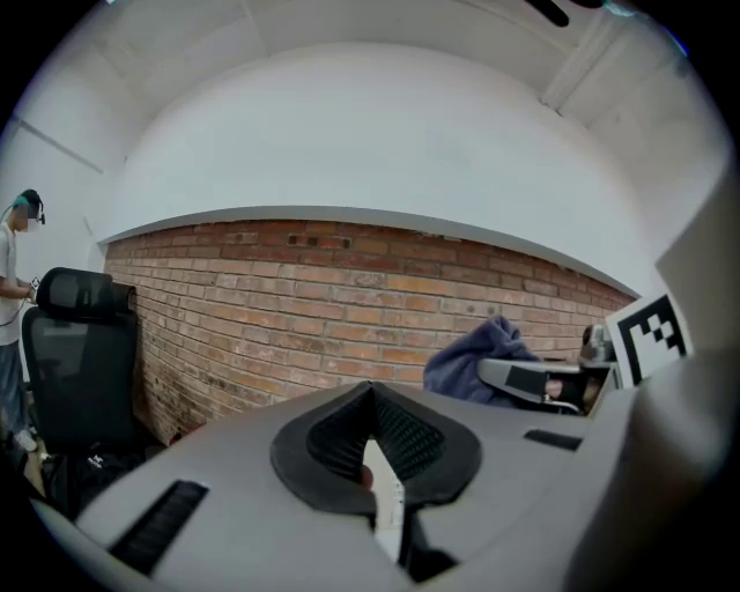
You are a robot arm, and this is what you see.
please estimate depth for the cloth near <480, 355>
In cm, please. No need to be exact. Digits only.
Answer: 16
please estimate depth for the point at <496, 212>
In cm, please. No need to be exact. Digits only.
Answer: 43
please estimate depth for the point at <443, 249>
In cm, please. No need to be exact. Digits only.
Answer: 58
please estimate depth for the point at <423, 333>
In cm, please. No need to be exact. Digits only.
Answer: 55
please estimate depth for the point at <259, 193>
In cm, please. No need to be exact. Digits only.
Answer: 45
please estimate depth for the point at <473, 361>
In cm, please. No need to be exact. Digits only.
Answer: 16
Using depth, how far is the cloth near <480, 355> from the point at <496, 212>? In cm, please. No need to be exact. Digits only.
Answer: 50
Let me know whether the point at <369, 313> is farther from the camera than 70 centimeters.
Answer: No.
